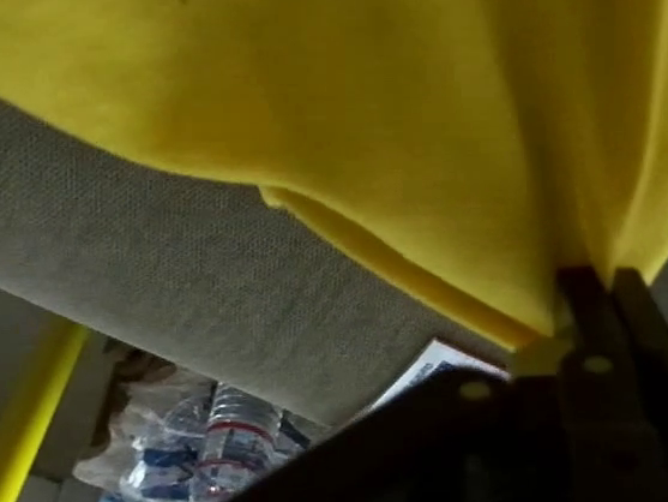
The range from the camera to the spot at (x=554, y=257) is 165 mm.
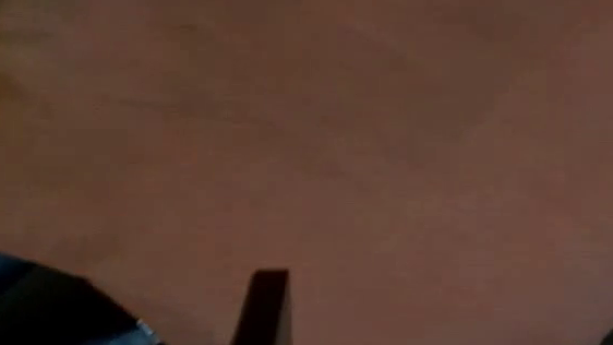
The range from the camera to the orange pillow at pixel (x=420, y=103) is 310 mm.
